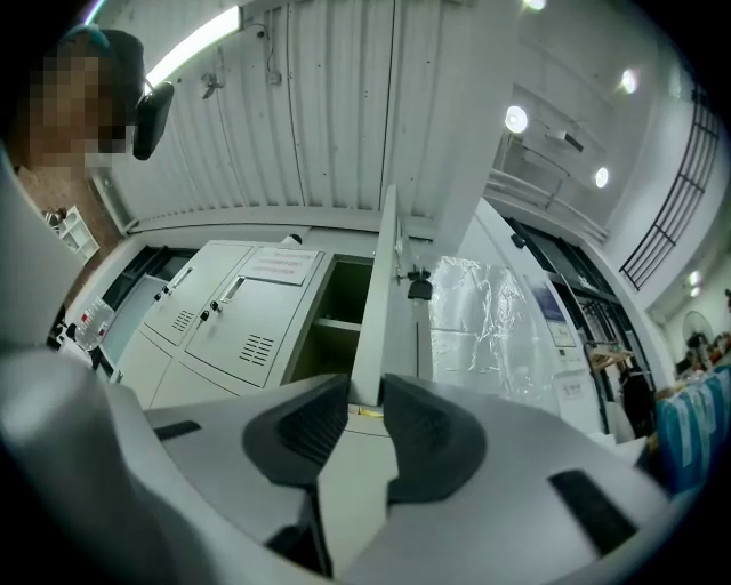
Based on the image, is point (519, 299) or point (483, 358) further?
point (519, 299)

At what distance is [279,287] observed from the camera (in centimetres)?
44.7

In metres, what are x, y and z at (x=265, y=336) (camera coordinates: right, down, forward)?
(-0.223, 0.107, 0.350)

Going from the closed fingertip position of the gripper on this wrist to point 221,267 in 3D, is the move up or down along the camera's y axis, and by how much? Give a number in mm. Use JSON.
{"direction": "up", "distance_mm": 126}

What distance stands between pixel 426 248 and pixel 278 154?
1.518 metres

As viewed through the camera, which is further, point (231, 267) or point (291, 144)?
point (291, 144)

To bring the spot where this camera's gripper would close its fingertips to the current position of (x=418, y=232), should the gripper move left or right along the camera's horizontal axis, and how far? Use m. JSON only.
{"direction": "right", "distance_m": 0.465}

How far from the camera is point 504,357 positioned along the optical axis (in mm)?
372

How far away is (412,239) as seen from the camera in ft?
4.703

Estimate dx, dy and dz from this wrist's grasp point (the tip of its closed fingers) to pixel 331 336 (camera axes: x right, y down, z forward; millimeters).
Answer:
(-85, 82, 365)

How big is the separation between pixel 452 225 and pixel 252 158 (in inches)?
72.91

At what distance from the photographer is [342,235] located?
1.430 m

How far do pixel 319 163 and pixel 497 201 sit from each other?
339.0 centimetres

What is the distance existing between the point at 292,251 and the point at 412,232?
1117mm

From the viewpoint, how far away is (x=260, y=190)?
144.5cm

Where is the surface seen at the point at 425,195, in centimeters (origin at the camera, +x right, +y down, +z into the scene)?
(52.0, -79.2, 131.8)

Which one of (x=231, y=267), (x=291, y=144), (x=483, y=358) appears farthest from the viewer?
(x=291, y=144)

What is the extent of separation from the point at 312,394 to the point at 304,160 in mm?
1681

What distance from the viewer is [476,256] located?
4.360 feet

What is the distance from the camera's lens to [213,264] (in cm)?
50.6

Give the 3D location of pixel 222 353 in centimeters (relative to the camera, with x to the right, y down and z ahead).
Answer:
(-32.2, 14.7, 31.1)

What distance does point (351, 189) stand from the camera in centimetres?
138.3

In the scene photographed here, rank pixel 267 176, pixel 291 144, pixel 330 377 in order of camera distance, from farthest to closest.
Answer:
pixel 267 176
pixel 291 144
pixel 330 377

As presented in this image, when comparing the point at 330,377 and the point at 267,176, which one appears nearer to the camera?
the point at 330,377

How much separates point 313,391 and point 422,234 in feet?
4.926

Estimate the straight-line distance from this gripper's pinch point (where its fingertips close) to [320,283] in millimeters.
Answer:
378

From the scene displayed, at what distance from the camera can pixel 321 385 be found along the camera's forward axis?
3.48 inches
